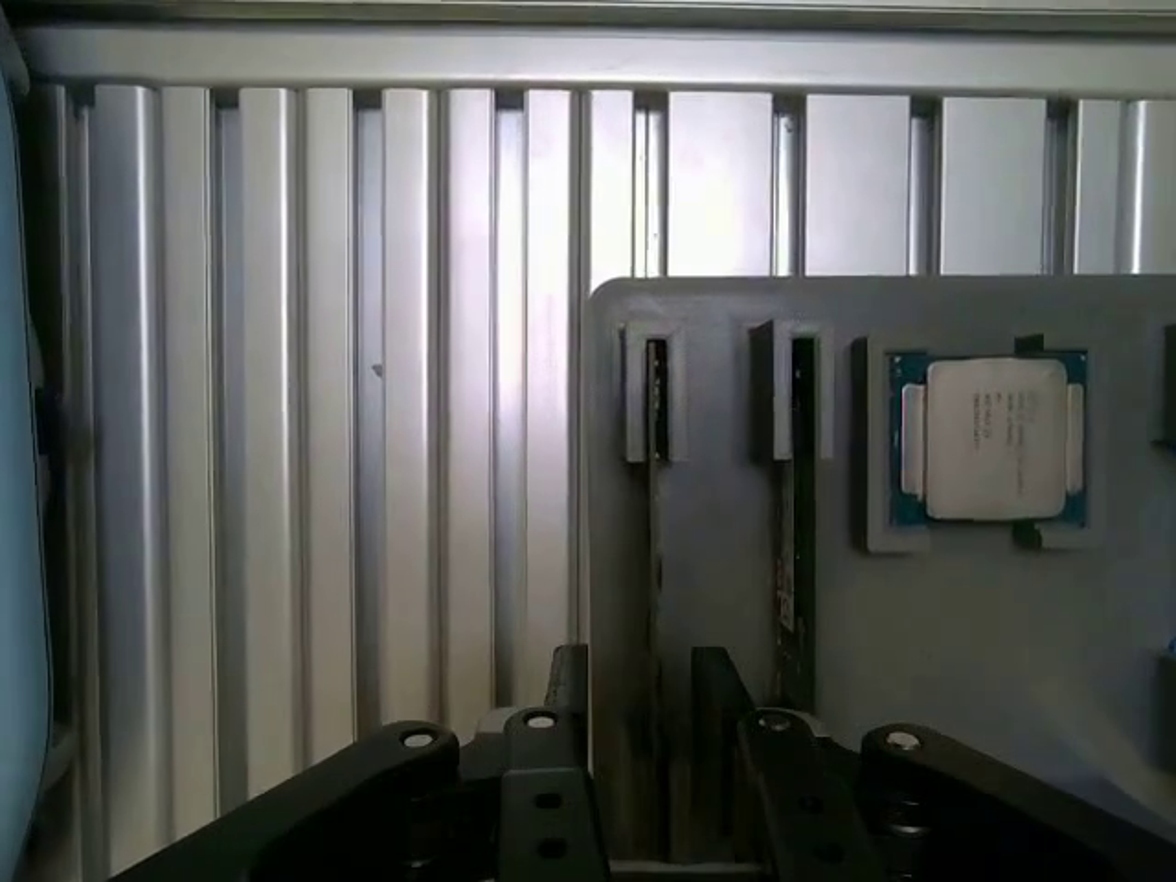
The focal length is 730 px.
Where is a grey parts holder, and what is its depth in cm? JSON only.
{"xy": [1006, 642], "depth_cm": 20.4}
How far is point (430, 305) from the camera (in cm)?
20.9
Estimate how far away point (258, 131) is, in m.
0.205
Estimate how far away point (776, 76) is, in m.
0.207
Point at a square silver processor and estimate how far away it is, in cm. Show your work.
Pixel: (998, 412)
Edges: (999, 359), (999, 520)
Size in pixels = 520 - 359 = 161 px
Physical size ≈ 4.3 cm
Distance = focal length × physical size / size in pixels = 730 × 4.3 / 161 = 19.5 cm
